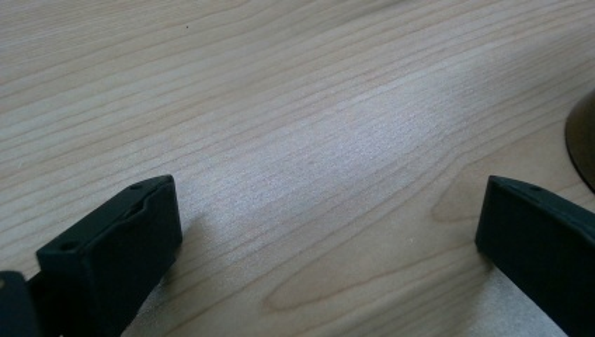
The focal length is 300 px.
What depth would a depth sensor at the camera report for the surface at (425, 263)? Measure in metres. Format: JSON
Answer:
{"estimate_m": 0.095}
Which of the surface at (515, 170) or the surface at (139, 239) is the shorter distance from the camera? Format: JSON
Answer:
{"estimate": "surface at (139, 239)"}
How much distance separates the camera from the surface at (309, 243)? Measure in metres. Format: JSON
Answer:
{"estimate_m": 0.098}
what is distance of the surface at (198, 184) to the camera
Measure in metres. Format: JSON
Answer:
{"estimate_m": 0.106}
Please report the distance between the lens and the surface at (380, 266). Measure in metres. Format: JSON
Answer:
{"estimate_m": 0.095}
